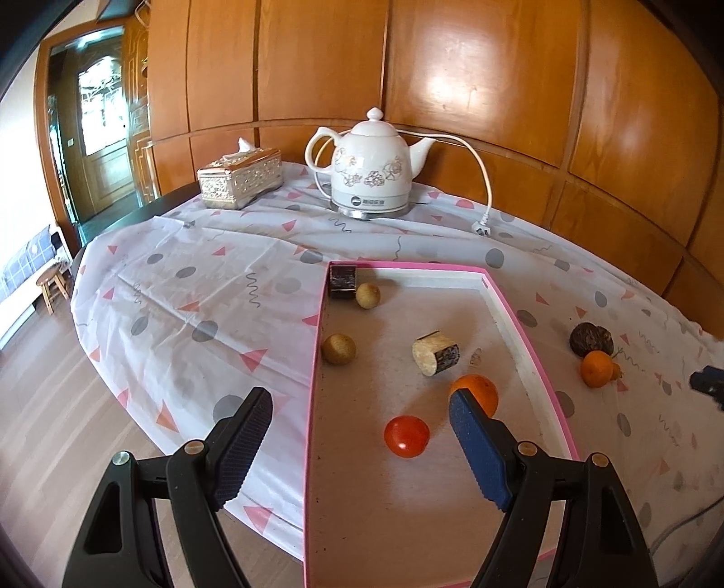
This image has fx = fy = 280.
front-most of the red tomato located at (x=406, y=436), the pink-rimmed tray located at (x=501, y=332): The red tomato.
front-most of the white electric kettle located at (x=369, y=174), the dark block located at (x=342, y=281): The dark block.
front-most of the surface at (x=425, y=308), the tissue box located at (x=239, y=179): The surface at (x=425, y=308).
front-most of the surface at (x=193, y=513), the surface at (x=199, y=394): The surface at (x=193, y=513).
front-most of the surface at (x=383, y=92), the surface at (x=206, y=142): The surface at (x=383, y=92).
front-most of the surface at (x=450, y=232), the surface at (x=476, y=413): The surface at (x=476, y=413).
